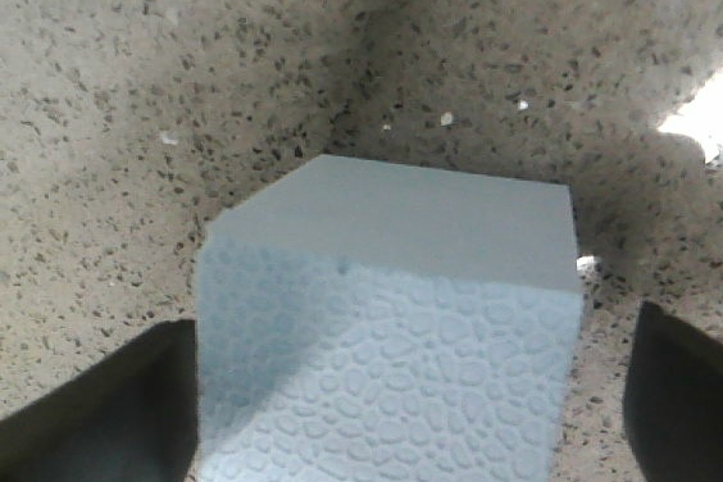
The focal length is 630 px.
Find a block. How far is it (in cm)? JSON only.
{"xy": [389, 309], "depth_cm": 9.3}
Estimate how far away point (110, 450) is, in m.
0.079
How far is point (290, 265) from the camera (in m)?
0.095
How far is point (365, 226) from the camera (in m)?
0.105
